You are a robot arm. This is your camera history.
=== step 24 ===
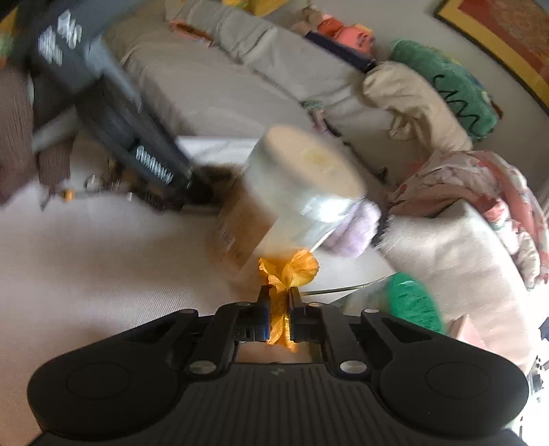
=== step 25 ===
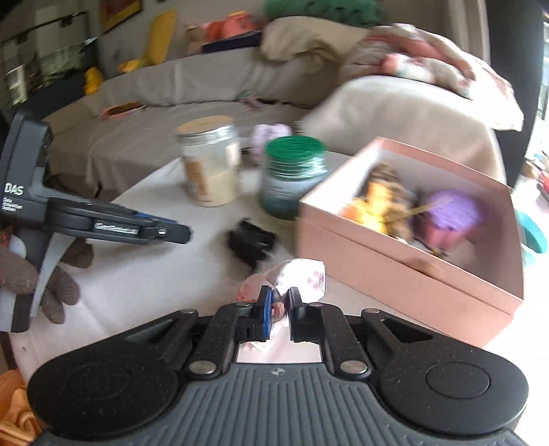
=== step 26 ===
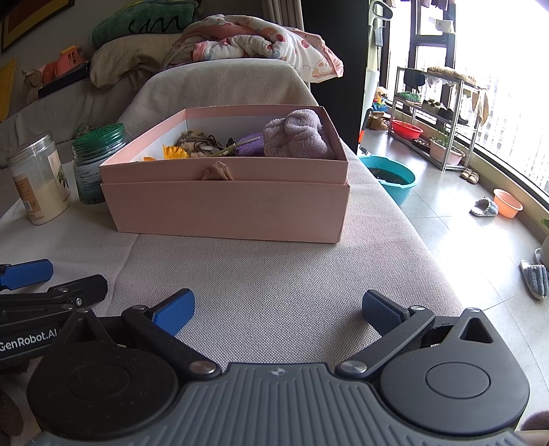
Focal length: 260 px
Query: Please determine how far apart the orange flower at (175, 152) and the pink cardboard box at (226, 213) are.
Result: I'd say 11.0 centimetres.
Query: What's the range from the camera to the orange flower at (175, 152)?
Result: Depth: 23.8 centimetres.
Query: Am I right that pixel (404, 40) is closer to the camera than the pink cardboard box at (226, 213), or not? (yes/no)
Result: No.
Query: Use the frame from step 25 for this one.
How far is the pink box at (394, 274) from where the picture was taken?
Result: The depth is 17.6 centimetres.
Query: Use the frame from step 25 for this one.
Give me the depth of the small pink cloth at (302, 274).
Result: It's 15.0 centimetres away.
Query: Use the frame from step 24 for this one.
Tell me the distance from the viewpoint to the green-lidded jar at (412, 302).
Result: I'd say 14.2 centimetres.
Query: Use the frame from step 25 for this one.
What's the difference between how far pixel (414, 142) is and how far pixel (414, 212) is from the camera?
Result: The gap is 8.2 centimetres.
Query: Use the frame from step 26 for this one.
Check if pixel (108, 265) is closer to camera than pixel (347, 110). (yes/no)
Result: Yes.
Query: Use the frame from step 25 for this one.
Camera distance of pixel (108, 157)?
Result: Its depth is about 78.4 centimetres.
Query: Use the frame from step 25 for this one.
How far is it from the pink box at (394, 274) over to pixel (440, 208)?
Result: That's roughly 12.1 centimetres.
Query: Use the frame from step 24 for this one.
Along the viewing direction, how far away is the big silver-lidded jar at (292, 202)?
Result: 13.5 centimetres, roughly.
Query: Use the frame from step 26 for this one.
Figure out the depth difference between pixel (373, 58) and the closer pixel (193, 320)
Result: by 257.5 centimetres
